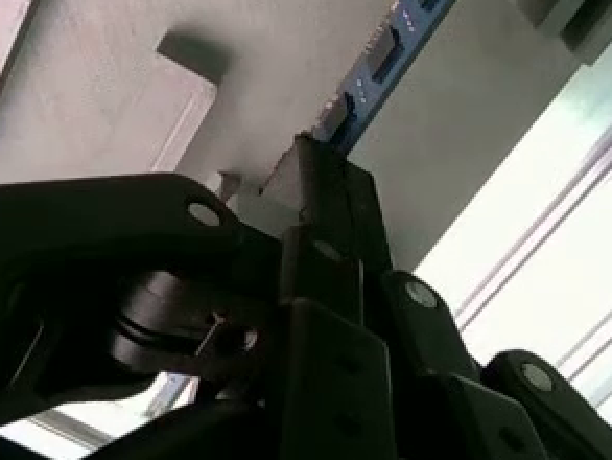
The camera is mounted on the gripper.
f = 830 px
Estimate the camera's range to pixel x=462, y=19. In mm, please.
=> 197 mm, roughly.
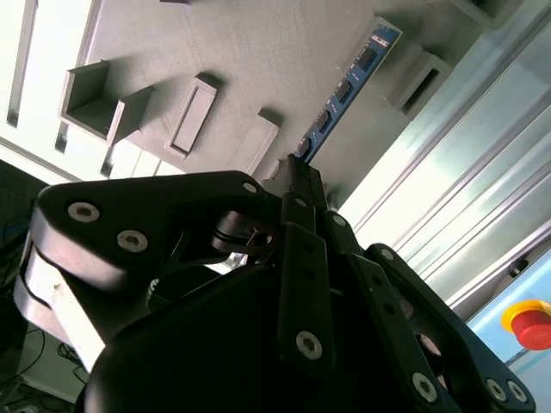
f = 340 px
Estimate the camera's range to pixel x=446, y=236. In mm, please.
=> 271 mm, roughly.
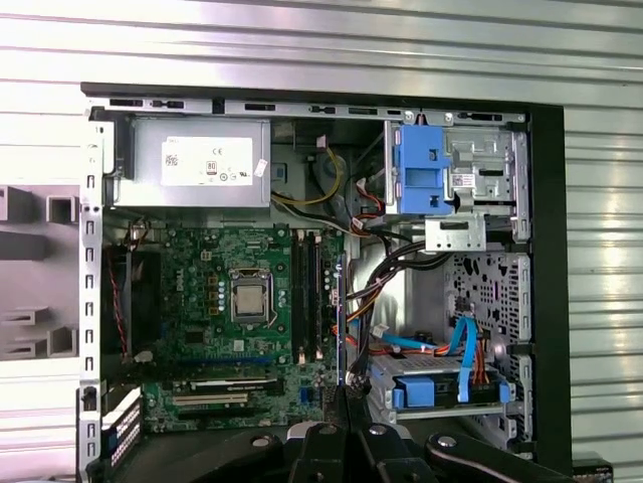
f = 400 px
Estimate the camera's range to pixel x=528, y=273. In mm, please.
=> 372 mm, roughly.
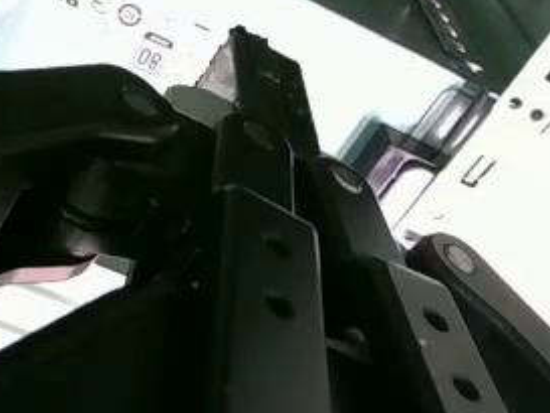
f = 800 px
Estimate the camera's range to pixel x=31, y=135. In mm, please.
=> 94 mm, roughly.
